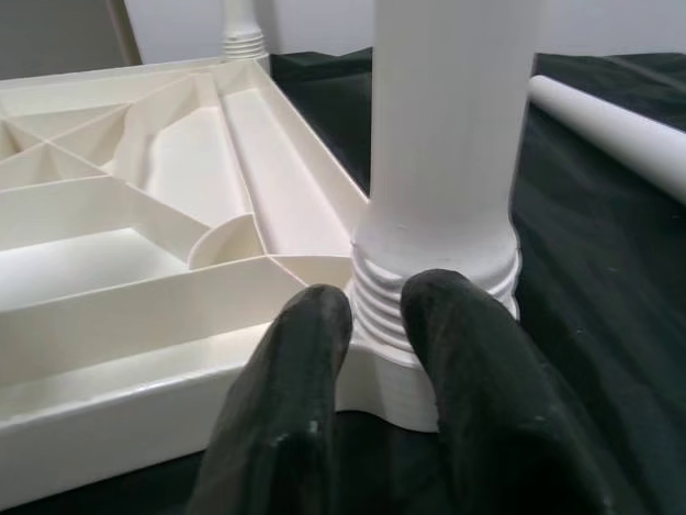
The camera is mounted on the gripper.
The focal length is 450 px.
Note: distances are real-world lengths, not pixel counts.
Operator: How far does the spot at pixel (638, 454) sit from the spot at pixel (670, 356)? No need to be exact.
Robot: 4 centimetres
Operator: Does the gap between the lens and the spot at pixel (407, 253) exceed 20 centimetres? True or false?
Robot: false
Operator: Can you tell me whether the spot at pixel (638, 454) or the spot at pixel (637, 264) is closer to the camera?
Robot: the spot at pixel (638, 454)
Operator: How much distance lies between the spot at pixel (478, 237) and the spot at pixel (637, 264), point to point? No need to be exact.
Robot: 13 centimetres
